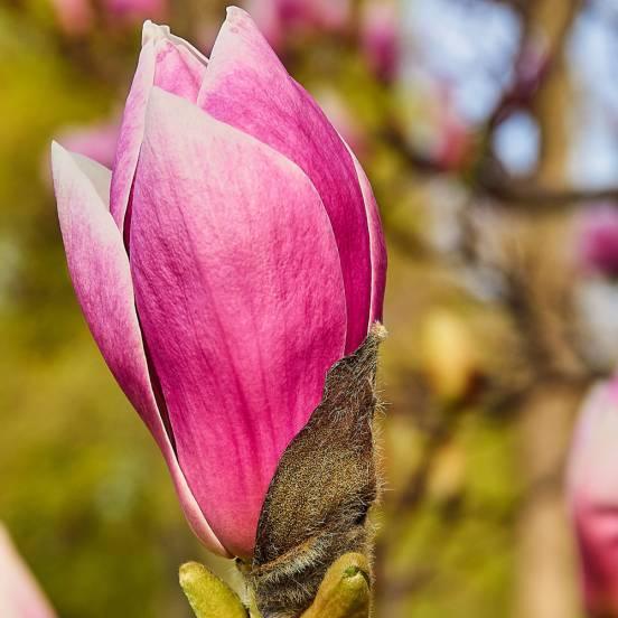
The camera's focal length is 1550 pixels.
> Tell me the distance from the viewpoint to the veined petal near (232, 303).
about 0.192 m
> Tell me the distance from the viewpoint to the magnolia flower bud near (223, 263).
about 0.190 m
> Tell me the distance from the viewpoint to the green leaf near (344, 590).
about 0.184 m
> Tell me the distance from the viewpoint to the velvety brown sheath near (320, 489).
about 0.191 m
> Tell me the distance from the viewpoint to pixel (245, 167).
about 0.189 m
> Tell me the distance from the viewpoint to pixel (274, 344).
about 0.194 m
